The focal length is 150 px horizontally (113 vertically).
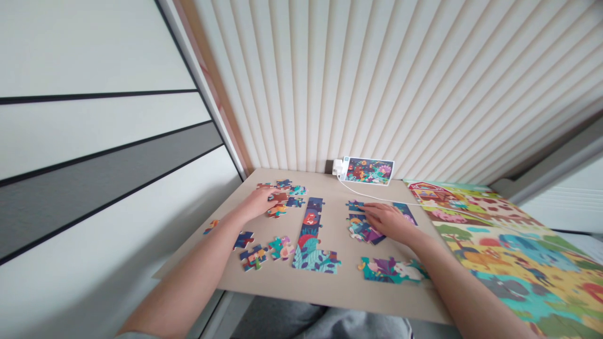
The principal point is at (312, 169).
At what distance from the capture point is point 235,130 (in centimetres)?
49.3

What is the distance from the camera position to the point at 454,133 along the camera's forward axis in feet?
1.39

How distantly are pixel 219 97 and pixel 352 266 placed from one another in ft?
2.12

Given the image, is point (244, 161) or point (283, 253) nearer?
point (283, 253)

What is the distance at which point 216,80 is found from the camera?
1.249ft

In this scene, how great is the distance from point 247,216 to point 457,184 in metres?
0.73

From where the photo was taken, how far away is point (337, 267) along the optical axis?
0.29m

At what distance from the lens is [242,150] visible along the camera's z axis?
0.56 m

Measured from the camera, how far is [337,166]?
490mm

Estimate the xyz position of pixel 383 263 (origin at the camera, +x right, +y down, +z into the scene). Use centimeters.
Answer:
(14.4, 25.4, 29.8)

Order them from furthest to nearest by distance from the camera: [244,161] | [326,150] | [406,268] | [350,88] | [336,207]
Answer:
[326,150] > [350,88] > [244,161] > [336,207] > [406,268]

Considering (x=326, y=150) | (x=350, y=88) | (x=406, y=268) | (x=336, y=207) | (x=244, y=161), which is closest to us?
(x=406, y=268)

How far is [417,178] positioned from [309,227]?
1.534 ft

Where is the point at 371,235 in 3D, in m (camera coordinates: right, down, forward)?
(0.138, 0.207, 0.347)

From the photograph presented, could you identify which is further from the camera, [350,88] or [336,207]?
[350,88]

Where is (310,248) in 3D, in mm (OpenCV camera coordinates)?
(-6, 228, 320)

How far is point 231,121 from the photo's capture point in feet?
1.55

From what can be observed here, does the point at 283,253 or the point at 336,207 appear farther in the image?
the point at 336,207

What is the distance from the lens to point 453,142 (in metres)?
0.44

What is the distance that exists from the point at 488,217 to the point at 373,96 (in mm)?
979

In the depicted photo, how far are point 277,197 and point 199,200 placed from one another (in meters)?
0.23

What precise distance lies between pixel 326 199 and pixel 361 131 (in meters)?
0.91

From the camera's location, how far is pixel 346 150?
4.042 feet
